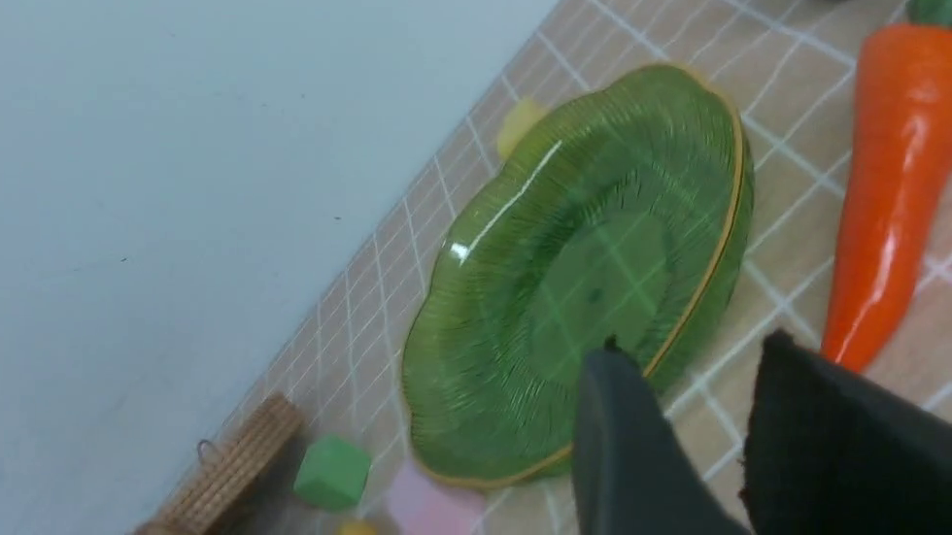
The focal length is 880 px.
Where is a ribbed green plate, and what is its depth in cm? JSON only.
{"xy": [583, 225], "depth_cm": 52.5}
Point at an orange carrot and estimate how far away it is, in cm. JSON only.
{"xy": [889, 156], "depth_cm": 31.7}
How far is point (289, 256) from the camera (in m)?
0.880
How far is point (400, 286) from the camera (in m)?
0.725
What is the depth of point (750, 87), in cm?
45.8
